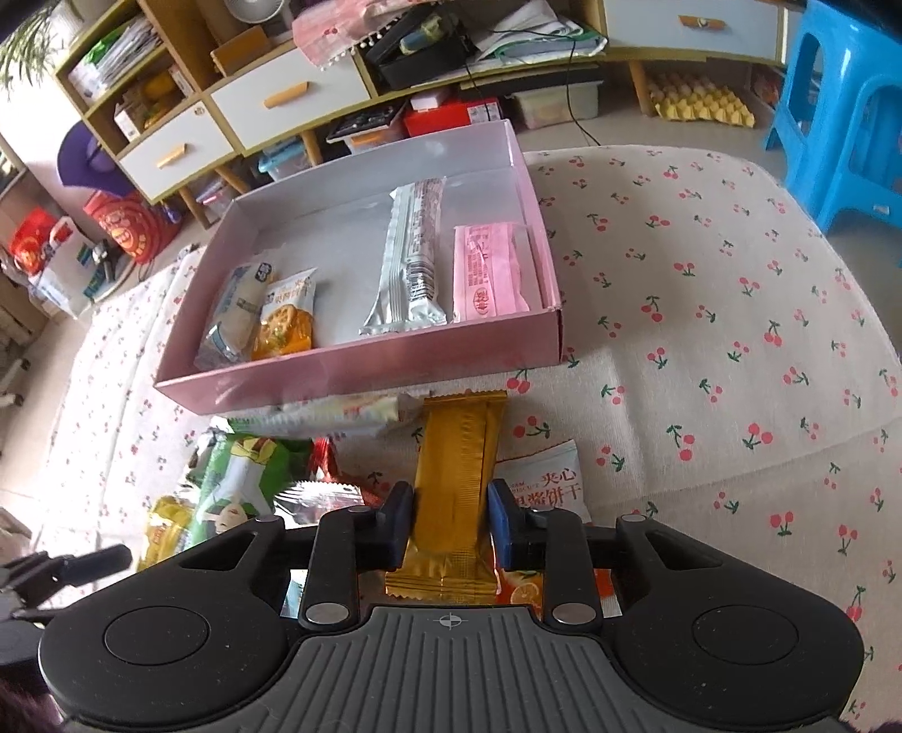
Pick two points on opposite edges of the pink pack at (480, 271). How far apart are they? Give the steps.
Physical size ≈ 3.6 cm
Opposite edges: (454, 272), (520, 271)
Size in pixels = √((520 − 454)² + (272 − 271)²) = 66 px
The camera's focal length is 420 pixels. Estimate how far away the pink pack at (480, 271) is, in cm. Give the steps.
Depth = focal length × physical size / size in pixels = 420 × 3.6 / 66 = 22.9 cm
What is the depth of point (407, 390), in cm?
22.7
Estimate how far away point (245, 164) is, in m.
0.954
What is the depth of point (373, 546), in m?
0.090
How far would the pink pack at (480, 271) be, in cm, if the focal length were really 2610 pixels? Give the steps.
Depth = focal length × physical size / size in pixels = 2610 × 3.6 / 66 = 142.4 cm
